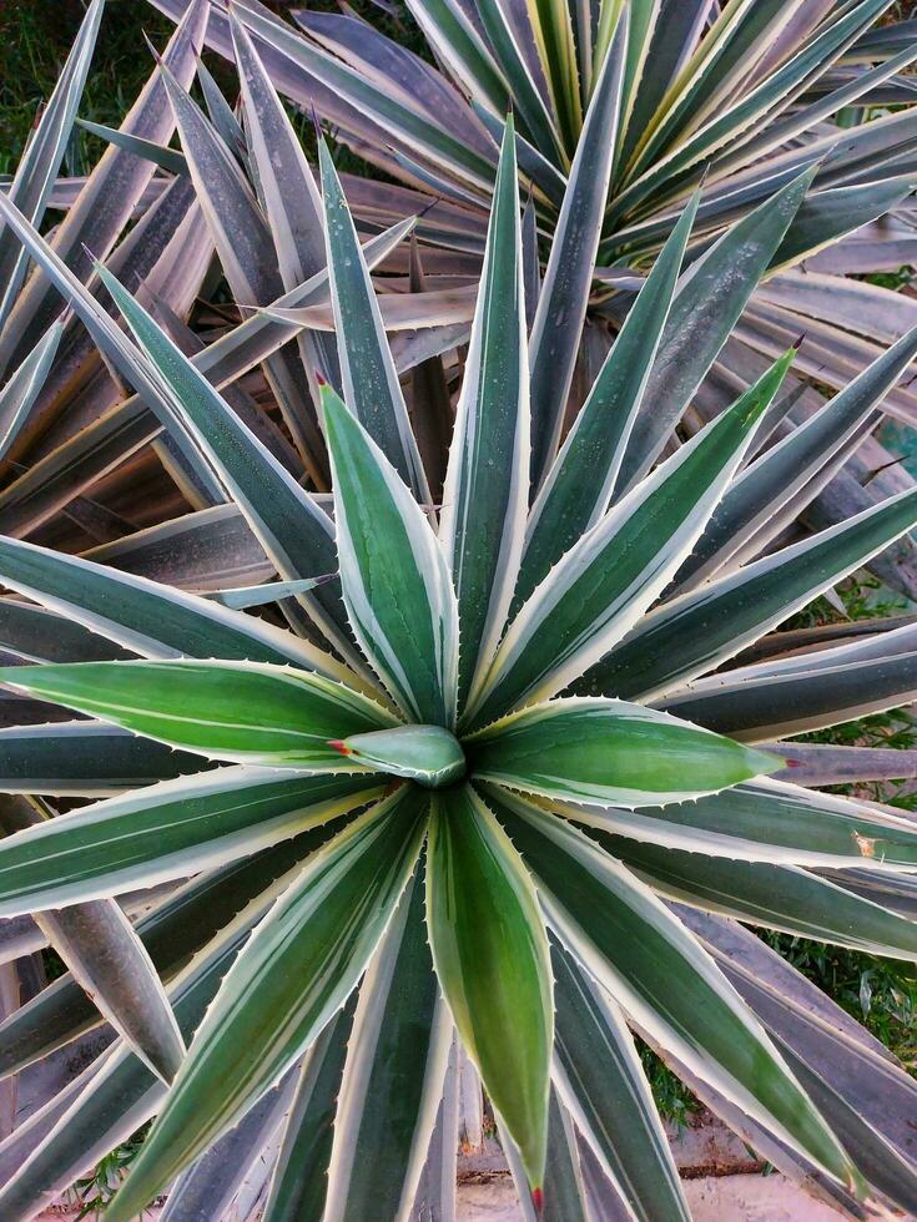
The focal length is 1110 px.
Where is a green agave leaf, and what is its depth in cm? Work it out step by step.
Pixel: (489, 440)
Endpoints: (459, 700), (509, 121)
Apparent size = √((509 − 459)² + (700 − 121)²) = 581 px
Real size ≈ 42.0 cm
Depth = focal length × real size ÷ apparent size = 1110 × 42.0 ÷ 581 = 80.2 cm
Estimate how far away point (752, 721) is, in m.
0.81
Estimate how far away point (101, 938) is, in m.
0.81
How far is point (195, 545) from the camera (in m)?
1.00
